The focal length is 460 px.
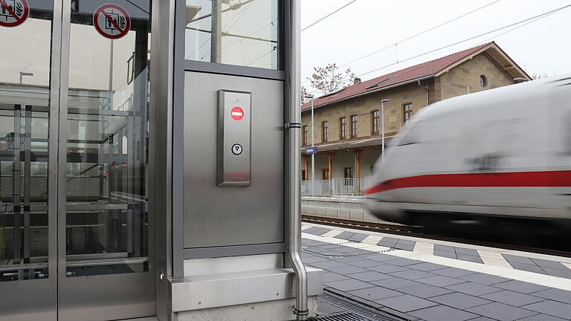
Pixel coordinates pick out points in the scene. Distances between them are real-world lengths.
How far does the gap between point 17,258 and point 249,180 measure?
1.78 m

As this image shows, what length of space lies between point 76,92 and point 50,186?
2.45 ft

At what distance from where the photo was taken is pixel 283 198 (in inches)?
151

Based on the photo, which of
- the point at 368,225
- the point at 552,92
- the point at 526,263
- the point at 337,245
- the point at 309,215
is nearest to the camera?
the point at 552,92

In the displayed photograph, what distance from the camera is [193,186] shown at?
3.47 meters

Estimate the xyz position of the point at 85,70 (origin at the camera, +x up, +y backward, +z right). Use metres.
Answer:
(0.70, -3.61, -1.56)

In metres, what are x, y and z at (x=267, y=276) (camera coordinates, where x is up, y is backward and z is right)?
(-0.89, -3.55, -0.14)

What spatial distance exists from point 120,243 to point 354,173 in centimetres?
2088

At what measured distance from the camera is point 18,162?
11.1 feet

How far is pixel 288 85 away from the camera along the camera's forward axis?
381cm

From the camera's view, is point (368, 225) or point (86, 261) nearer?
point (86, 261)

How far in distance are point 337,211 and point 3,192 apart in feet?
49.0

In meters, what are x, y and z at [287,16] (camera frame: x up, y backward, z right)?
(1.18, -3.81, 0.02)

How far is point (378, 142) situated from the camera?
1098 cm

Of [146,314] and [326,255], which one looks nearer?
[146,314]

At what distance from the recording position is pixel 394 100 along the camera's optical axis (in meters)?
5.33

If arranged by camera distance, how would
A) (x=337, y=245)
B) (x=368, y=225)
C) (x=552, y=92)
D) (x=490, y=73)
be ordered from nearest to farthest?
(x=552, y=92) < (x=490, y=73) < (x=337, y=245) < (x=368, y=225)

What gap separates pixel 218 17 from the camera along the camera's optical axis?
3729mm

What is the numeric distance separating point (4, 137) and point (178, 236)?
57.3 inches

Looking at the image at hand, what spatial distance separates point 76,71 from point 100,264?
1.50 metres

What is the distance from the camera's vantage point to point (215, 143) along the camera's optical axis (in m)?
3.56

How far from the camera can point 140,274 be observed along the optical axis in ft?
12.1

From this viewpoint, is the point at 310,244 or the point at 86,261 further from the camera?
the point at 310,244
